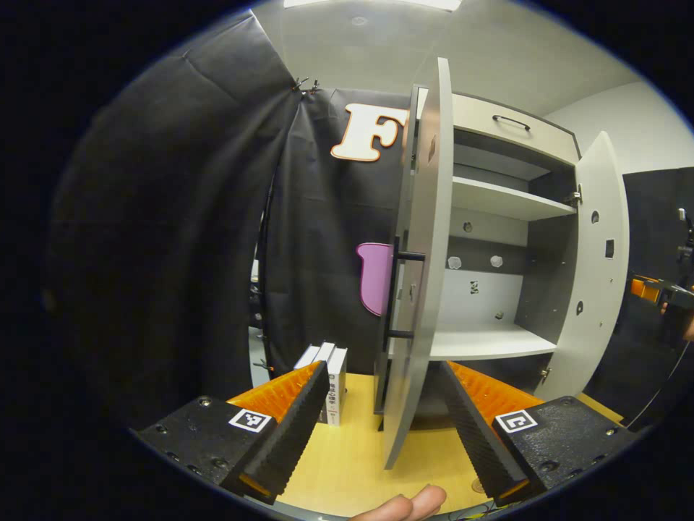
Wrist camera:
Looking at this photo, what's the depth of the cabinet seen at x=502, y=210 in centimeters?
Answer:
About 59.2 centimetres
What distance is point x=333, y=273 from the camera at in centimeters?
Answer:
About 82.5 centimetres
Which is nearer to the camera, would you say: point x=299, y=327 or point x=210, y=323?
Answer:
Point x=210, y=323
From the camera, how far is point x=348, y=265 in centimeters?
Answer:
About 81.9 centimetres
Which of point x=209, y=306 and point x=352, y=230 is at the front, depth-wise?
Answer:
Point x=209, y=306
